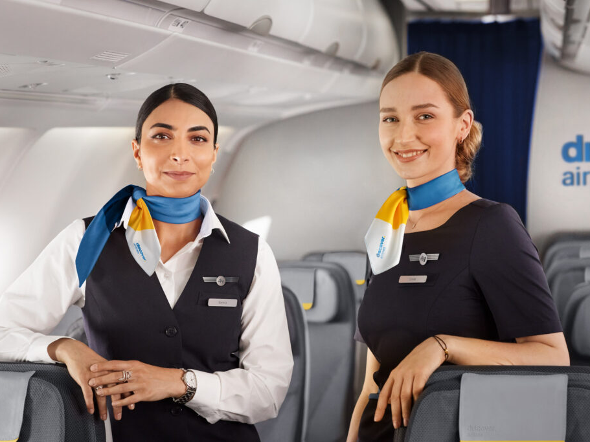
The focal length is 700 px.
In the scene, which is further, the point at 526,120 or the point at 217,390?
the point at 526,120

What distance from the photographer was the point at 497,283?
63.0 inches

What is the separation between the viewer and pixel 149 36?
2.83 metres

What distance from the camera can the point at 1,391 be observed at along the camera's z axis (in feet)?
5.06

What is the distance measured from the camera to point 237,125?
6.39 meters

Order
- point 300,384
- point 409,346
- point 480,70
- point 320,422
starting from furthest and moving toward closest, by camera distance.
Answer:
point 480,70 → point 320,422 → point 300,384 → point 409,346

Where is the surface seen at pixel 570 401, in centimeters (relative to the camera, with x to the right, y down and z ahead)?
(56, 37, 144)

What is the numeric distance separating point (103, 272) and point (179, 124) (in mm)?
453

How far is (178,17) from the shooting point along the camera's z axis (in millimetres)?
2843

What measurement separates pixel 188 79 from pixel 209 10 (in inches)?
34.8

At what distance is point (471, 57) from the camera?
7.42 m

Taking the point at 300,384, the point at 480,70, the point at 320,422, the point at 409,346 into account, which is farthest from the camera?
the point at 480,70

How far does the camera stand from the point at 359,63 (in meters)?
5.85

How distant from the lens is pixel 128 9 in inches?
101

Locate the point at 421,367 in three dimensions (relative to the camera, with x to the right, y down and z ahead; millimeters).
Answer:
(270, 312, 1501)

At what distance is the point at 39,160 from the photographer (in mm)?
4274

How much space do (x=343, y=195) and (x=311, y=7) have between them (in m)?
3.79

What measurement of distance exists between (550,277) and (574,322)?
4.94 feet

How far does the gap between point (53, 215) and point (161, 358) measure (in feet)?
9.68

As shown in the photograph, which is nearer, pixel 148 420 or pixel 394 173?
pixel 148 420

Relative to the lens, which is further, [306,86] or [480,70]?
[480,70]

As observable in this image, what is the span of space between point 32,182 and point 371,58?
3053 millimetres

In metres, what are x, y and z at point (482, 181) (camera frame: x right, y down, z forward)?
(2.01, -0.42, 7.56)
